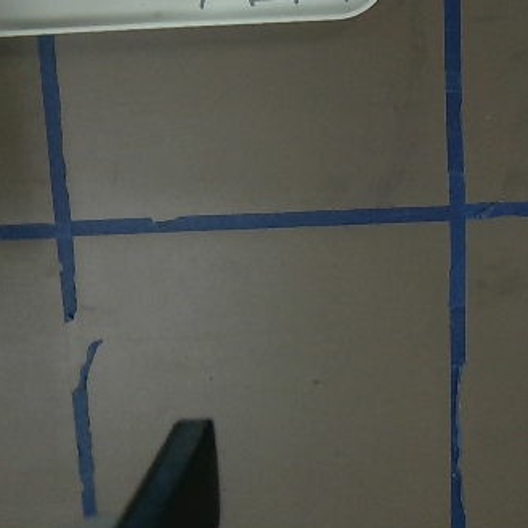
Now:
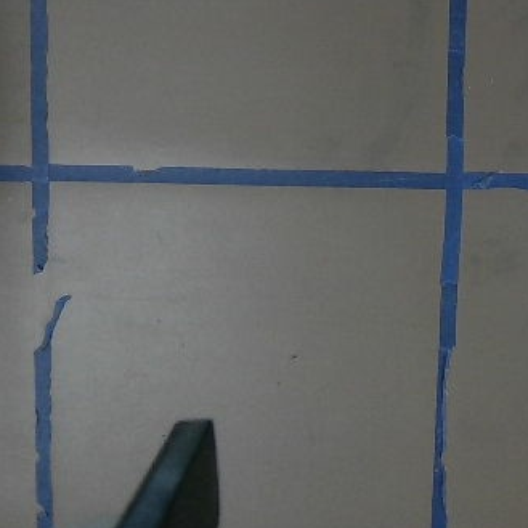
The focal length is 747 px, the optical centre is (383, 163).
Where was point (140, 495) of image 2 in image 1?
on the gripper
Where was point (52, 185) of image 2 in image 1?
[76, 239]
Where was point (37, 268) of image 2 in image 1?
[68, 317]
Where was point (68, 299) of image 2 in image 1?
[100, 343]
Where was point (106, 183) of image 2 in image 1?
[128, 235]
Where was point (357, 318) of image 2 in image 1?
[372, 344]
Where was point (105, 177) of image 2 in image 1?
[126, 230]
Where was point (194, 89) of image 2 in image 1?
[206, 141]
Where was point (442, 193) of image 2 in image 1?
[446, 225]
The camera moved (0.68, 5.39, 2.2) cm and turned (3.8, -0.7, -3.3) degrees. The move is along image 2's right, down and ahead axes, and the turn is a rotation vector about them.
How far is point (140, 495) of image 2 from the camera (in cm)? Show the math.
Match in image 1: it moves with the camera, so can't triangulate
Depth by eye: about 11.8 cm
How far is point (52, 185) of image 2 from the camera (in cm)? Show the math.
Match in image 1: (76, 239)
Lens distortion: small
With the camera's turn undone = (76, 239) rotated by (-3.8, 0.7, 3.3) degrees = (79, 271)
Parallax in y = 271 - 185 = 86 px
Pixels from centre = 271 - 163 = 108 px
Depth = (focal length * move down - pixels from centre * move ahead) / parallax = (747 * 5.39 - 108 * 2.2) / 86 = (4026.33 - 237.6) / 86 = 3788.73 / 86 = 44.1 cm
